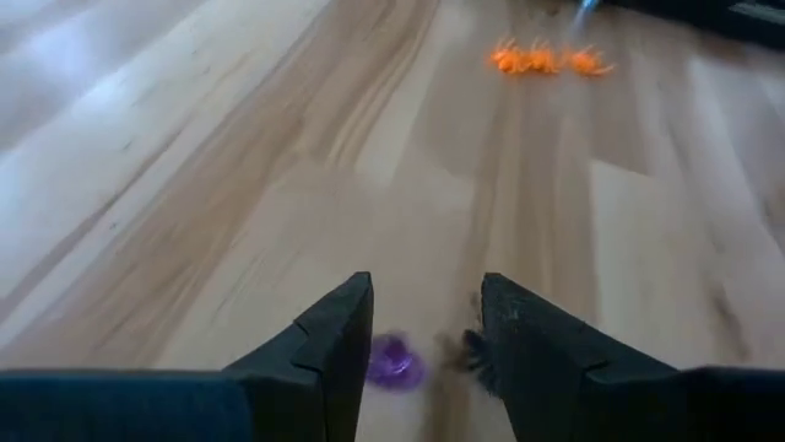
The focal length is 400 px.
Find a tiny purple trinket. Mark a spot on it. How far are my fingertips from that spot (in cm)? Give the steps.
Where the fingertips would meet: pixel (431, 294), depth ~ 11.0 cm
Tiny purple trinket: pixel (395, 361), depth ~ 12.1 cm
Ahead = object depth - fingertip depth = 12.1 - 11.0 = 1.1 cm
Right of the fingertips ~ -1.0 cm
Down from the fingertips ~ 2.3 cm
Distance = sqrt(ahead**2 + right**2 + down**2) = sqrt(1.1**2 + (-1.0)**2 + 2.3**2) = 2.7 cm
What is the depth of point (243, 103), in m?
0.18
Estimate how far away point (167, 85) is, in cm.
17.7
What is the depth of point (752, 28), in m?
0.31
